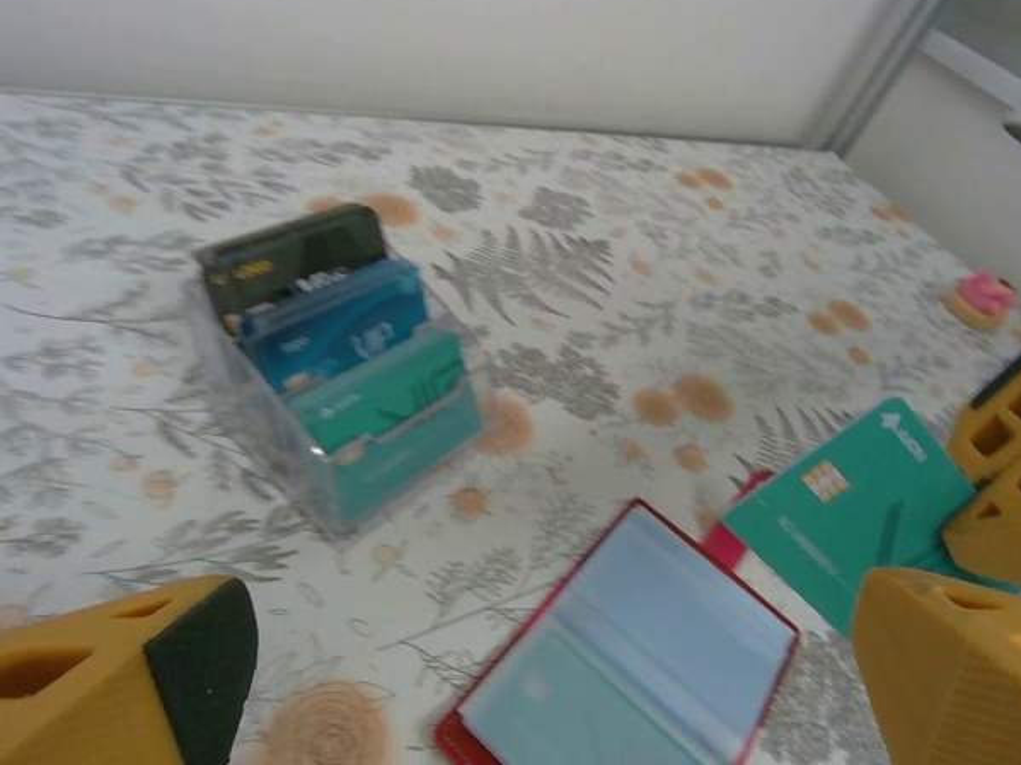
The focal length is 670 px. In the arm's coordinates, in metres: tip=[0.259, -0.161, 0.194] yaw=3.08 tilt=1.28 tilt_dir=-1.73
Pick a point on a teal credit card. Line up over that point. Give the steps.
Teal credit card: pixel (844, 500)
Spot straight below the gripper: below the picture
Offset right in the picture ≈ 0.091 m
Offset up in the picture ≈ 0.059 m
Picture right, in the arm's axes = (cos(yaw), sin(yaw)) = (cos(3.08), sin(3.08)) = (-0.998, 0.062)
Picture up, in the arm's axes = (-sin(yaw), cos(yaw)) = (-0.062, -0.998)
Move = offset right * picture right + offset up * picture up = 0.091 * (-0.998, 0.062) + 0.059 * (-0.062, -0.998) = (-0.094, -0.053) m
Goal = tip + move = (0.259, -0.161) + (-0.094, -0.053) = (0.165, -0.214) m
Length of the move = sqrt((-0.094)^2 + (-0.053)^2) = 0.108 m
Lined up before moving (within 0.02 m)? 0.108 >= 0.02, so no
